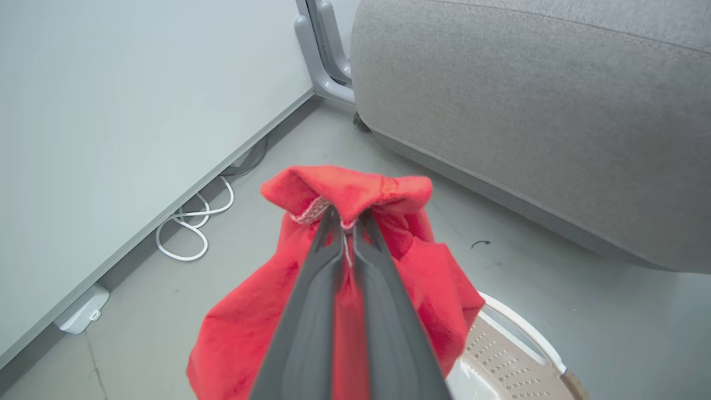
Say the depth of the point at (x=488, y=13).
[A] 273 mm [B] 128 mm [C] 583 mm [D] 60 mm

A

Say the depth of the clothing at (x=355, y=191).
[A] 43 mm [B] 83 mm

B

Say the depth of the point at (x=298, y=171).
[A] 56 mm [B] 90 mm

B

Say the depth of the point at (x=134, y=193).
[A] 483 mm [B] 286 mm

A

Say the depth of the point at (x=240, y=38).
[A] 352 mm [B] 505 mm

B

